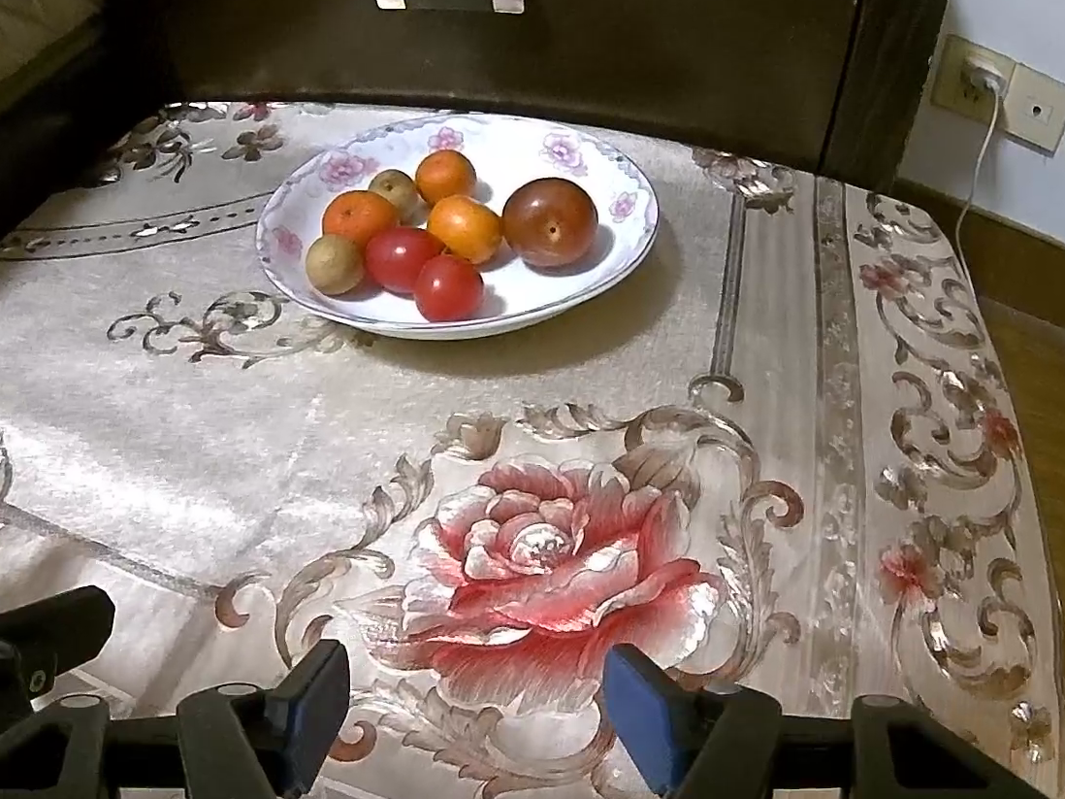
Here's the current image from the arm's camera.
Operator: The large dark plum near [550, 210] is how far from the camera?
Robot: around 282 millimetres
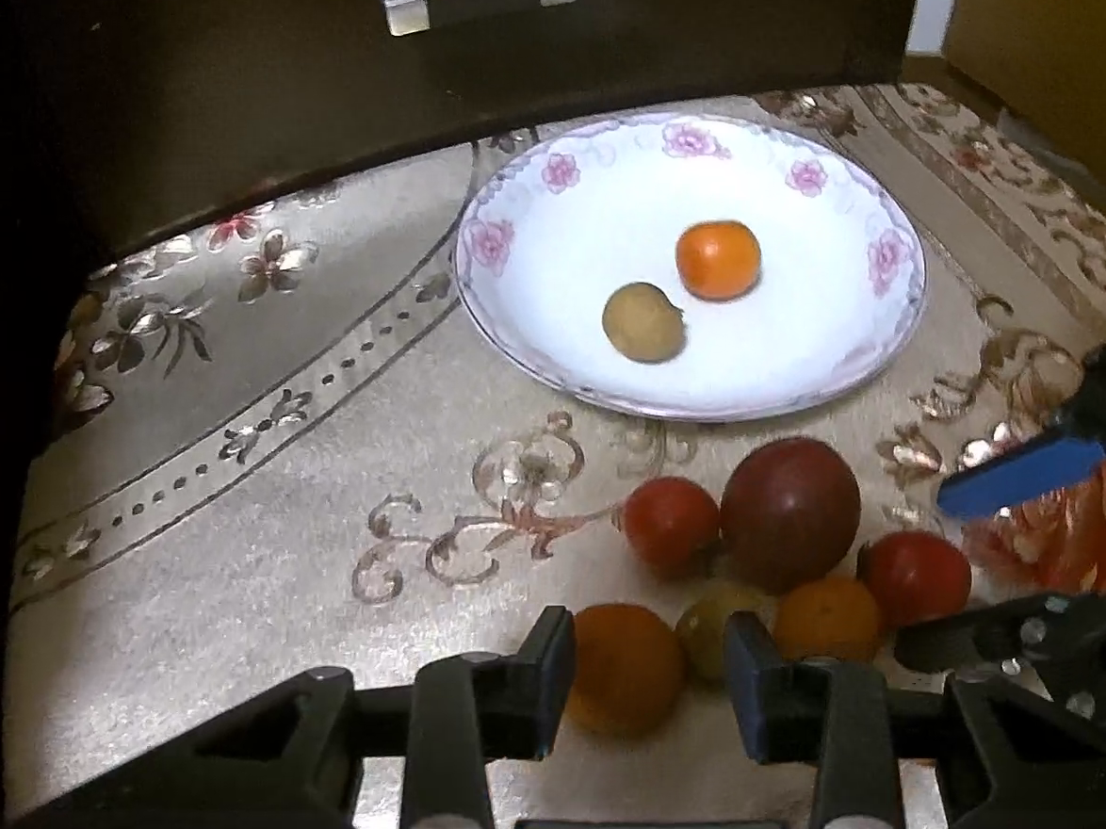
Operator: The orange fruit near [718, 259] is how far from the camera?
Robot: around 252 millimetres
